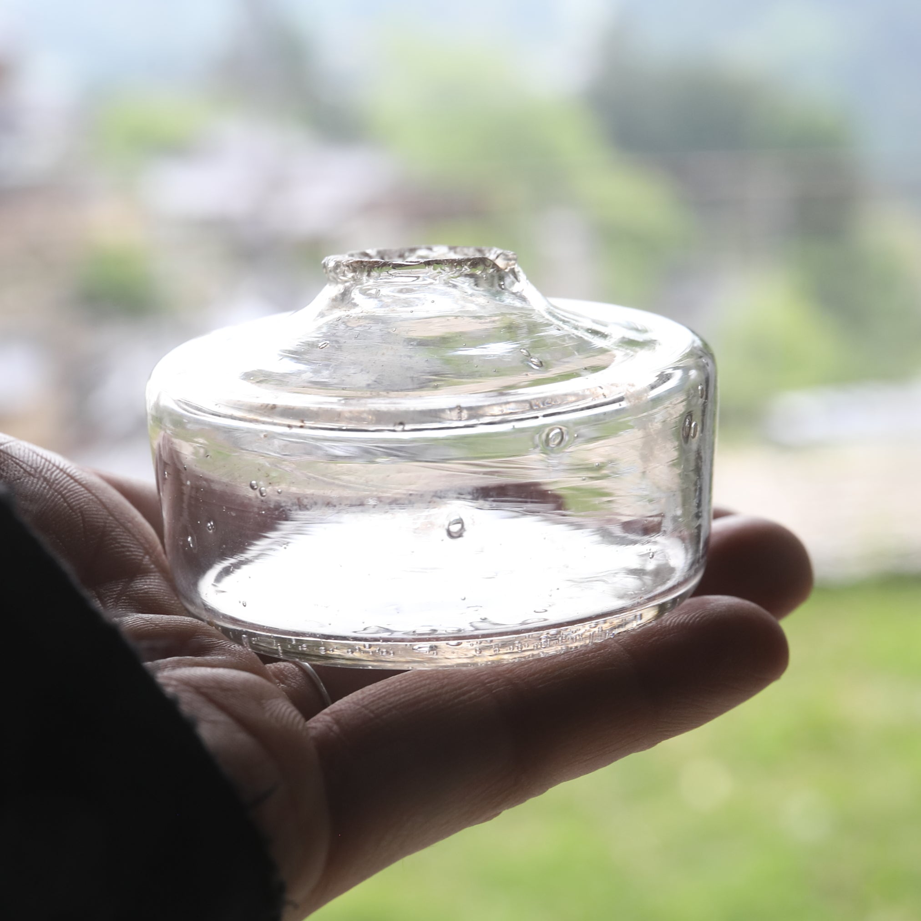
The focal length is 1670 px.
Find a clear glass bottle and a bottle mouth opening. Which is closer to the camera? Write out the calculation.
Clear glass bottle: at (434, 468), depth ≈ 23.1 cm
Bottle mouth opening: at (419, 260), depth ≈ 25.6 cm
Depths: 23.1 < 25.6
Answer: clear glass bottle
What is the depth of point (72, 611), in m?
0.209
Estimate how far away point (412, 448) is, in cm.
22.9
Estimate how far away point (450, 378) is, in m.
0.235
